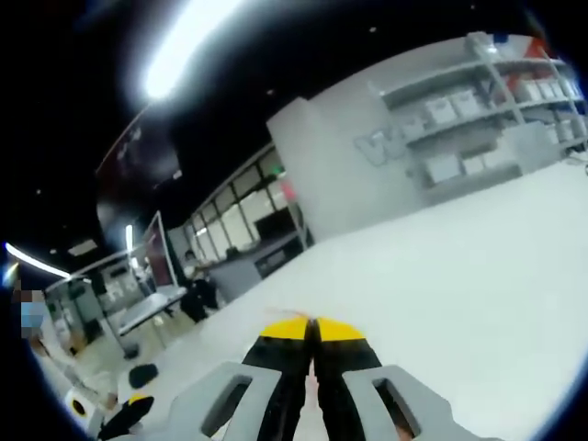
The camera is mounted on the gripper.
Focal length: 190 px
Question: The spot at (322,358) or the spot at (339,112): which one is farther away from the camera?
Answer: the spot at (339,112)

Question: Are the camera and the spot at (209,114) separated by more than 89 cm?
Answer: yep

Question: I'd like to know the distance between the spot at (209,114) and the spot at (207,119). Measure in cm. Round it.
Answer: 13 cm

